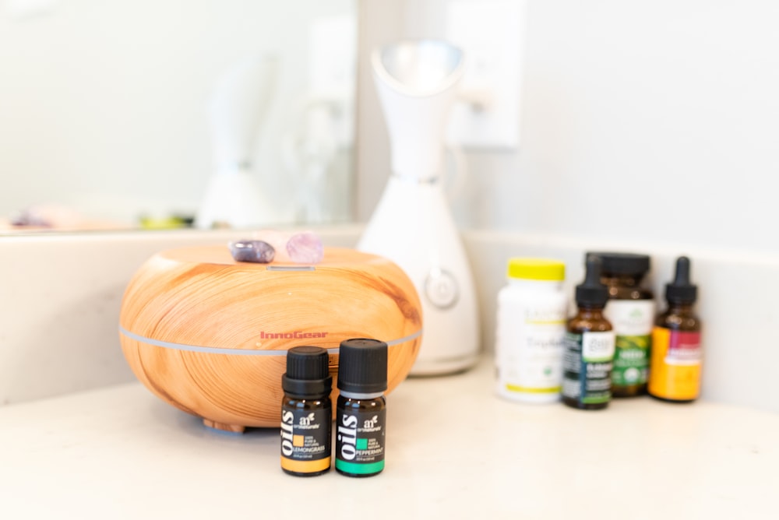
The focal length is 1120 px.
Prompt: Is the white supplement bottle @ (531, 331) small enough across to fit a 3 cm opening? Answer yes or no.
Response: No.

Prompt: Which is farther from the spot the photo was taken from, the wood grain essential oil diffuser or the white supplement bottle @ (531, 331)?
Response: the white supplement bottle

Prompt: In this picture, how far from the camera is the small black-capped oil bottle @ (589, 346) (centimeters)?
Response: Approximately 74.9 cm.

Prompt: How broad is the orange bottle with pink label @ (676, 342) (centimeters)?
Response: It's about 3.3 cm across.

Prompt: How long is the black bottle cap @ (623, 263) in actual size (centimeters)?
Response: Estimated 4.4 cm.

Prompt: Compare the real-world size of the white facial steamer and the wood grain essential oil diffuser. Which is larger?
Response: In real life, the white facial steamer.

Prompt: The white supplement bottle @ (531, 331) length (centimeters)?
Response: I'd say 9.8 cm.

